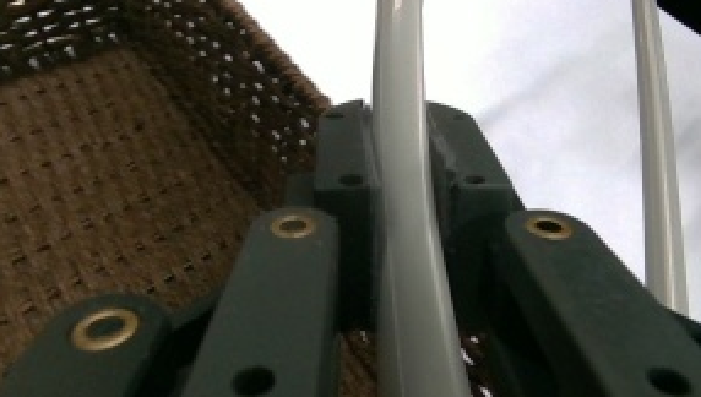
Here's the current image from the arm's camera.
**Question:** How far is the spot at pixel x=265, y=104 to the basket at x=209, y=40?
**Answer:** around 5.2 cm

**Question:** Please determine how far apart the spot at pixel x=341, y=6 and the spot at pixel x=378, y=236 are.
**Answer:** around 41.9 cm

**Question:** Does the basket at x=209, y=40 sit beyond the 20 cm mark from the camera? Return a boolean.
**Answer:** true

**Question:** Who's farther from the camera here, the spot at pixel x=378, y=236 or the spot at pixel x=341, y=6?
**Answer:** the spot at pixel x=341, y=6

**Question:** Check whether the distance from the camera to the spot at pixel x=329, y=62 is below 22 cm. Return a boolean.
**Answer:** false

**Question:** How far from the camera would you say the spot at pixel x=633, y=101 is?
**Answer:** around 48.5 cm

